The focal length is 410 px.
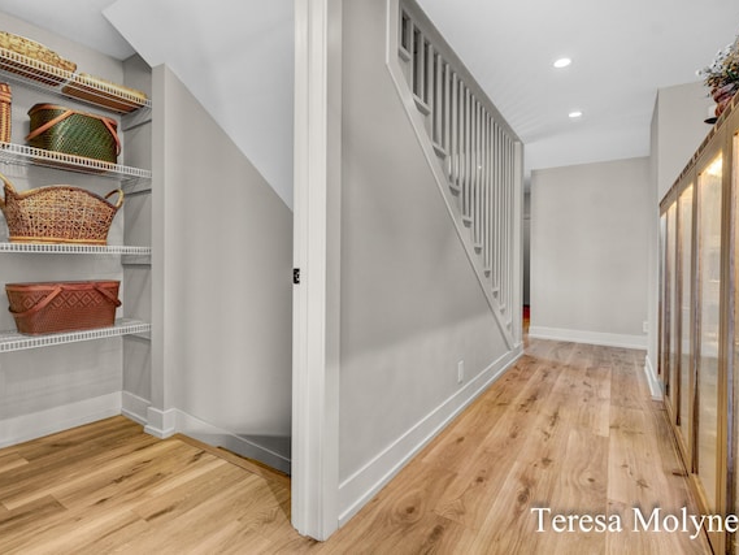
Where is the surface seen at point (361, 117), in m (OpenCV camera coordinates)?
(-0.03, -0.63, 1.60)

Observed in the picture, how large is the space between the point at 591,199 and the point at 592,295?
116 cm

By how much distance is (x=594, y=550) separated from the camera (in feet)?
4.48

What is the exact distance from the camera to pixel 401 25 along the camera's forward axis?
6.85ft

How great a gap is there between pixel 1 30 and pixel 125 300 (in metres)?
1.48

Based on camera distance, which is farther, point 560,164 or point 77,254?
point 560,164

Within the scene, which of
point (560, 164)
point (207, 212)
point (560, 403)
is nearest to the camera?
point (207, 212)

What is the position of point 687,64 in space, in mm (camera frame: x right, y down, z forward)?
(2005, -1343, 2625)

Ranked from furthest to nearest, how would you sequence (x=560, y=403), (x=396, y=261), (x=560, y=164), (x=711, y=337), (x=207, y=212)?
(x=560, y=164) → (x=560, y=403) → (x=207, y=212) → (x=396, y=261) → (x=711, y=337)

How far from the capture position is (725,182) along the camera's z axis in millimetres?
1136

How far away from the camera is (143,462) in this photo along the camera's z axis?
6.22ft

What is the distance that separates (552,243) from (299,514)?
4820mm

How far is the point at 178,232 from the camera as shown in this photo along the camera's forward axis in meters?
2.25

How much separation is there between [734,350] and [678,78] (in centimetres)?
263

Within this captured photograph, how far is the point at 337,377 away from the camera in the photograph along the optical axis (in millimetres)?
1444

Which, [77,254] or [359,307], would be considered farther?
[77,254]

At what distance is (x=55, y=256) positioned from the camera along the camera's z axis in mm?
2173

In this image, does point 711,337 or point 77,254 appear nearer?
point 711,337

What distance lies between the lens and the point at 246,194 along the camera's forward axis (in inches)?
82.5

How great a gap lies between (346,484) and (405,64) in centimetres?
195

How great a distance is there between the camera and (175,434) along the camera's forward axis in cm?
220

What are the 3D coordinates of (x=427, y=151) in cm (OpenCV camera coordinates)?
(31, -67, 218)

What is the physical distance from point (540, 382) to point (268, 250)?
2.43 meters
